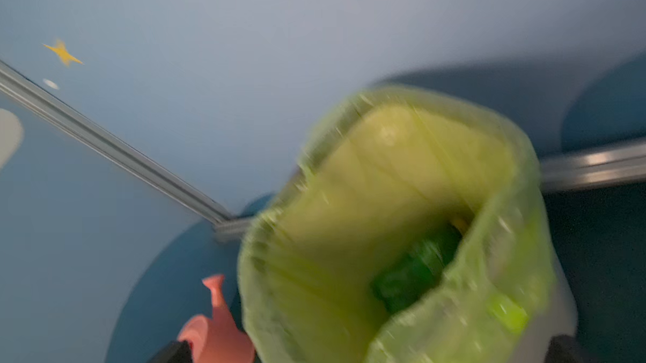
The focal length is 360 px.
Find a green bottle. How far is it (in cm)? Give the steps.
Pixel: (412, 276)
Opposite edges: (382, 301), (461, 233)
Size in the image = sqrt((461 - 382)^2 + (301 - 233)^2) = 104 px
True size: about 13.7 cm
Distance from the camera = focal length * true size / size in the image = 360 * 13.7 / 104 = 47.4 cm
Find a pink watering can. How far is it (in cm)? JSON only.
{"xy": [222, 347], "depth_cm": 65.7}
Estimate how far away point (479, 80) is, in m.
0.436
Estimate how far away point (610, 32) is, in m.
0.357
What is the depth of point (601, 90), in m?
0.411
